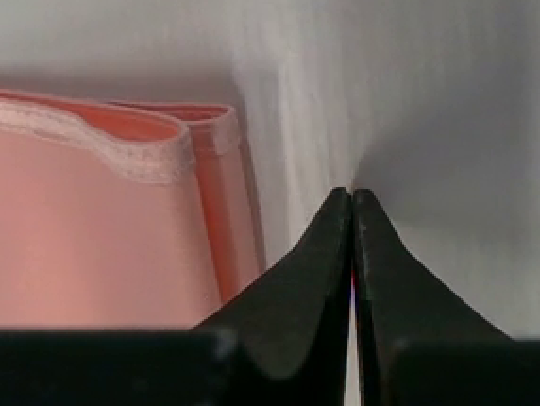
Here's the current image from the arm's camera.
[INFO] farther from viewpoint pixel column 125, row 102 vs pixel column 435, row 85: pixel column 125, row 102
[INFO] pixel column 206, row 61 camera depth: 15 centimeters
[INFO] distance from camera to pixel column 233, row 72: 15 centimeters
